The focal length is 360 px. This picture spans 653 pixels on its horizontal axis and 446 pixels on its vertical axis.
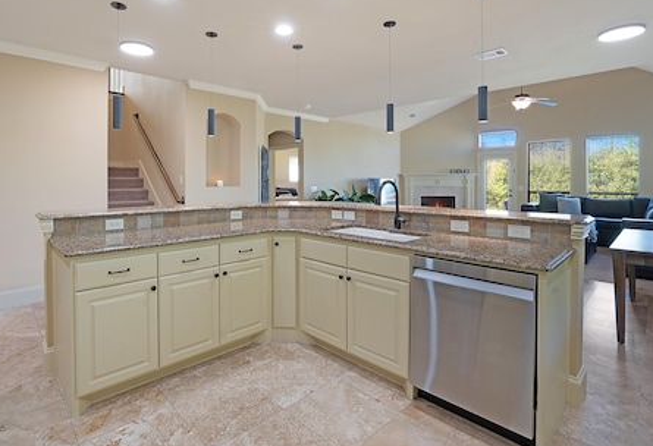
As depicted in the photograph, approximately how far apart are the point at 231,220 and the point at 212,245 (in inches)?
28.4

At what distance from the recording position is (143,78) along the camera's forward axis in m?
6.10

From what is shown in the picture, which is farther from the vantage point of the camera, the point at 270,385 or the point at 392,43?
the point at 392,43

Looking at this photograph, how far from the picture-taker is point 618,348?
115 inches

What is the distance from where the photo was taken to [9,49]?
3142 millimetres

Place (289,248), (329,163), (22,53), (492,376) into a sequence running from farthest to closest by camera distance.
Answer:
(329,163)
(22,53)
(289,248)
(492,376)

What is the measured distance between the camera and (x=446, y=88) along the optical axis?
524cm

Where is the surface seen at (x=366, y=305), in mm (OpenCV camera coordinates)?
(237, 510, 2329)

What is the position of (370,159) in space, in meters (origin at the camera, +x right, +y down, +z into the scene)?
(1.13, -1.76, 9.51)

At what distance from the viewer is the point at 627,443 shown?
190 cm

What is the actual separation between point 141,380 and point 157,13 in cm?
268

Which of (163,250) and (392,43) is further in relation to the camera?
(392,43)

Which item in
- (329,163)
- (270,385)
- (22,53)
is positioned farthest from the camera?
(329,163)

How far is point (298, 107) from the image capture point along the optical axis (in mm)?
6599

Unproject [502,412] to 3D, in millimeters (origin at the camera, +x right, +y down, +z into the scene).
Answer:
(822, 887, 1832)

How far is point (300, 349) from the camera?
2730 millimetres

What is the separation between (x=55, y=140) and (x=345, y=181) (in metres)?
6.19

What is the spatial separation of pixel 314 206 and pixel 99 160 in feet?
8.57

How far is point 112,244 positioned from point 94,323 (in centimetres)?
43

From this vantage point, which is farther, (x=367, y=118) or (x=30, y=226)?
(x=367, y=118)

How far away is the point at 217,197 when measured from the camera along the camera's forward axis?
5.15m

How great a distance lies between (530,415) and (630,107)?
28.6 ft

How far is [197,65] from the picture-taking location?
12.8 ft
